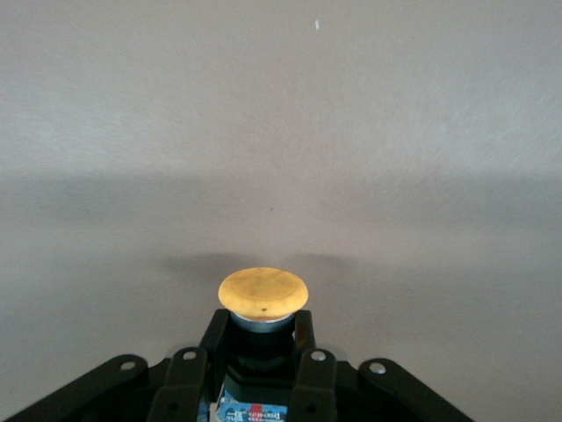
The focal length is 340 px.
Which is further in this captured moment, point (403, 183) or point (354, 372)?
point (403, 183)

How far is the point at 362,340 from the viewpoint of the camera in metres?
0.221

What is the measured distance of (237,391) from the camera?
144 mm

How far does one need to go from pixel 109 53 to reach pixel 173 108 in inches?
1.94

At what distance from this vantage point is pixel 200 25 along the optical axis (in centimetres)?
19.6

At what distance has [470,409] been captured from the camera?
0.739 ft

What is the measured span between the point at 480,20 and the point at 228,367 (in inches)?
8.92

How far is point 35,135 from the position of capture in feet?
0.684

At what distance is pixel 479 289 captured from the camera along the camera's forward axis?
213 mm

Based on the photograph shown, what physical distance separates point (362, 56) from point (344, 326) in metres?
0.166

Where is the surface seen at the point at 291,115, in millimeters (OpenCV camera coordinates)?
(4, -59, 202)

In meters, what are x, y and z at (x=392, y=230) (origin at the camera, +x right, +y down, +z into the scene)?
(0.067, 0.010, 0.210)

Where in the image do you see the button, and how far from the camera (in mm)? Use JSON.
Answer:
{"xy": [262, 294], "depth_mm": 149}

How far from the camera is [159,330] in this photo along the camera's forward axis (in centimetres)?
22.5

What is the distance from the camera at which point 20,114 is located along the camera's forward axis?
207 mm

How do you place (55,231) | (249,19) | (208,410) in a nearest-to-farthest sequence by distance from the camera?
1. (208,410)
2. (249,19)
3. (55,231)

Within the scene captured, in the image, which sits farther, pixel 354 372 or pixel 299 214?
pixel 299 214

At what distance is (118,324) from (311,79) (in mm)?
200
